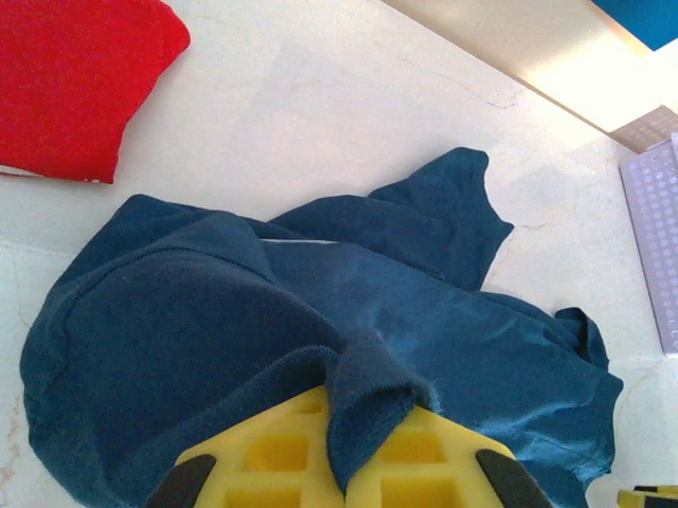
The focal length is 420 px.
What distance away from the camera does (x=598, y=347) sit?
48.3cm

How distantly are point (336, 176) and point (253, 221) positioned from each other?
0.351ft

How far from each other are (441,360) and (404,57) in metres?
0.34

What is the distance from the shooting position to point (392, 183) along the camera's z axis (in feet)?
1.40

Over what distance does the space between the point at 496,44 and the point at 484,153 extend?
0.19 metres

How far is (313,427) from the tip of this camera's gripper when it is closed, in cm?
2.2

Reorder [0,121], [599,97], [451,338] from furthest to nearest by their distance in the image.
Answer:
[599,97] > [451,338] > [0,121]

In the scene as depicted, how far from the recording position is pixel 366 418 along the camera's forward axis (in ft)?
0.23

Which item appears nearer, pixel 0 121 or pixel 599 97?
pixel 0 121

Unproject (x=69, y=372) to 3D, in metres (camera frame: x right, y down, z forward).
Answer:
(-0.120, 0.053, 0.183)

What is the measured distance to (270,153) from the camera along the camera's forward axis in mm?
365

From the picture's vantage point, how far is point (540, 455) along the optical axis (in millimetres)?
412

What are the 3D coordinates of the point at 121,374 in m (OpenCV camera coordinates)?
(-0.088, 0.049, 0.167)

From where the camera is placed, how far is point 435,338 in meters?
0.37

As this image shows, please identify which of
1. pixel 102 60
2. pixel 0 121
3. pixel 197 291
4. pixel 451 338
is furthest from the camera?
pixel 451 338

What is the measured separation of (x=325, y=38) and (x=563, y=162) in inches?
15.17

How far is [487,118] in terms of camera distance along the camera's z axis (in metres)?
0.54

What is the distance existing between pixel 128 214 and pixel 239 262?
10.3cm

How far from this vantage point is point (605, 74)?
0.58 metres

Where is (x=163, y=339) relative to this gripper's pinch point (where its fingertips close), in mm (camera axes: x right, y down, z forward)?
(-70, -2, 68)

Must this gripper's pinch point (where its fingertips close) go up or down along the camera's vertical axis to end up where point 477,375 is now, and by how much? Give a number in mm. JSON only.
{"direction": "down", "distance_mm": 77}

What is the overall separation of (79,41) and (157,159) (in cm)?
8.8

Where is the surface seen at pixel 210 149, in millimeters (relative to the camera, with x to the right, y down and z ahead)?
(-105, -85, 338)

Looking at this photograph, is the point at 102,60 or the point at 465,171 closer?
the point at 102,60

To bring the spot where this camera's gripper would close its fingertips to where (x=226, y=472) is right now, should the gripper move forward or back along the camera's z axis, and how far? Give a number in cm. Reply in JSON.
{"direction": "back", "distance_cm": 3.4}

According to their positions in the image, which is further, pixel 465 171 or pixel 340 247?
pixel 465 171

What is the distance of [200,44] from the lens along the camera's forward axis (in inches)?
14.11
